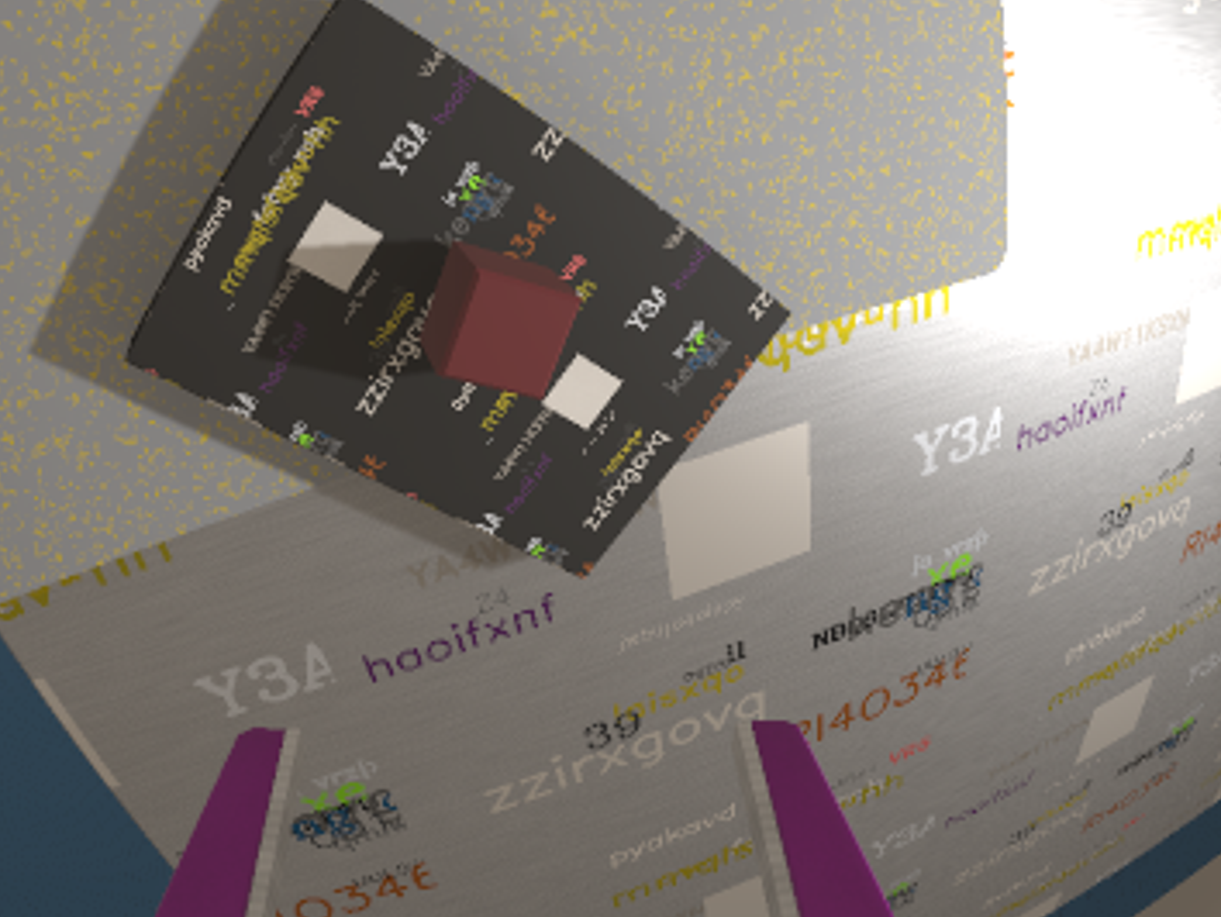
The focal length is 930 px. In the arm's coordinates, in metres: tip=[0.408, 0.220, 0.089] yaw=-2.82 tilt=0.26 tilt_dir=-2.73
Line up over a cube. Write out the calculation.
Cube: pixel (498, 322)
Spot straight below the gripper: (364, 330)
Gap right in the picture ≈ 0.033 m
Gap up in the picture ≈ 0.009 m
Picture right, in the arm's axes = (cos(yaw), sin(yaw)) = (cos(-2.82), sin(-2.82)) = (-0.949, -0.316)
Picture up, in the arm's axes = (-sin(yaw), cos(yaw)) = (0.316, -0.949)
Move = gap right × picture right + gap up × picture up = 0.033 × (-0.949, -0.316) + 0.009 × (0.316, -0.949) = (-0.028, -0.019) m
New position = tip + move = (0.408, 0.220) + (-0.028, -0.019) = (0.380, 0.201) m
Distance to move = √((-0.028)² + (-0.019)²) = 0.034 m
Lined up to begin with (within 0.02 m)? 0.034 ≥ 0.02, so no
